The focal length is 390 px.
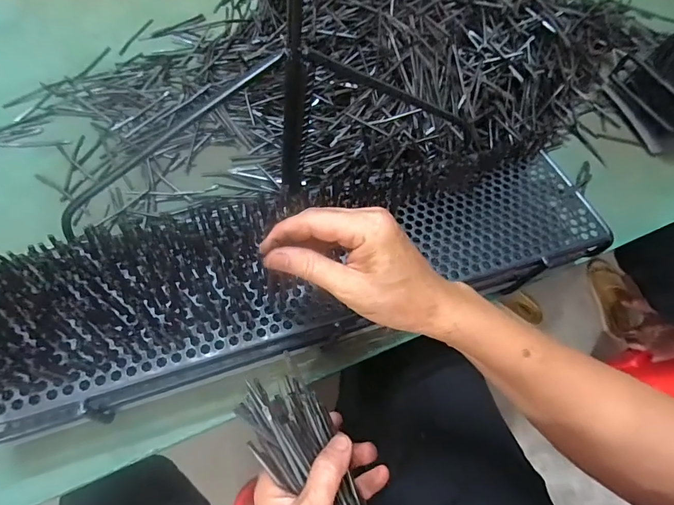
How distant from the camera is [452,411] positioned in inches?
17.49

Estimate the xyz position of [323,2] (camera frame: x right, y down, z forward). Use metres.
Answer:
(-0.021, -0.354, 0.552)

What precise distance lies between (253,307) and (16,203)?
347 millimetres

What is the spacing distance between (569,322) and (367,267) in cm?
120.2

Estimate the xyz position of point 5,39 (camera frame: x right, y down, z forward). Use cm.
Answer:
(-53.2, -34.2, 57.3)

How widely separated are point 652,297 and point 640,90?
41.5cm

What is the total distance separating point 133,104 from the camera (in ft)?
1.729

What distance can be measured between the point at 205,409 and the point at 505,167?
412 millimetres

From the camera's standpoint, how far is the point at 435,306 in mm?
253

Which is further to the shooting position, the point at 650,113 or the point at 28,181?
the point at 650,113

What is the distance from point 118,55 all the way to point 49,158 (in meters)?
0.213

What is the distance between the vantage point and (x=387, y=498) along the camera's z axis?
0.399 m

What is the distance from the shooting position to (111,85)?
537 millimetres

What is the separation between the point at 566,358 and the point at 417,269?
117 mm

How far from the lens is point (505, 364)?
0.871 ft

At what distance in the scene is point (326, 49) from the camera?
0.523 metres

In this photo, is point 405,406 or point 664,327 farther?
point 664,327

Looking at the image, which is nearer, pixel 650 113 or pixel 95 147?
pixel 95 147

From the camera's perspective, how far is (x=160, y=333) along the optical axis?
1.009 ft

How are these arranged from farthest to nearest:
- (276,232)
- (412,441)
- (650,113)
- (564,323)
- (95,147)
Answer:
1. (564,323)
2. (650,113)
3. (95,147)
4. (412,441)
5. (276,232)

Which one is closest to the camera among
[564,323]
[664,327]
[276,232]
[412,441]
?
[276,232]

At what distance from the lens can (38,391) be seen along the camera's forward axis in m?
0.276

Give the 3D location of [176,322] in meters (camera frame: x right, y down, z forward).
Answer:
(-0.135, 0.059, 0.313)
